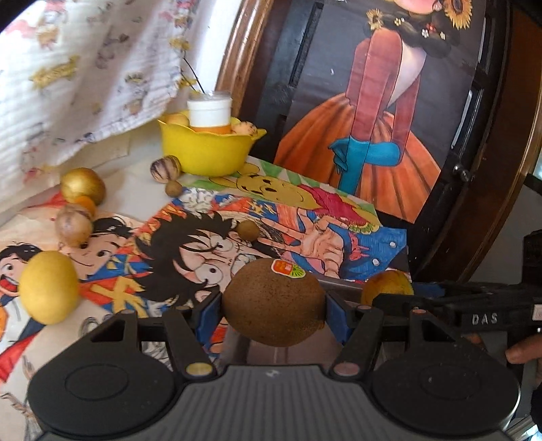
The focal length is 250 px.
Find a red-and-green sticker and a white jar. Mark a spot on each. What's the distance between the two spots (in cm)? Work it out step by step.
Red-and-green sticker: at (287, 269), depth ≈ 13.2 cm
White jar: at (209, 110), depth ≈ 40.0 cm
Offset across the image ≈ 26.9 cm
Depth offset = 40.0 - 13.2 = 26.8 cm
Total distance = √(offset across the image² + depth offset²) = √(26.9² + 26.8²) = 38.0 cm
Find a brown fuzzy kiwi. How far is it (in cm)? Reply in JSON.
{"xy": [273, 302], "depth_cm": 12.1}
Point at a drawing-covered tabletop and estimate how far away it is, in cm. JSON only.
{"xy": [125, 261], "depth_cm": 22.8}
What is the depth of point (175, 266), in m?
0.250
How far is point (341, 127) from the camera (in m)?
0.750
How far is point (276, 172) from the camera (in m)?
0.581
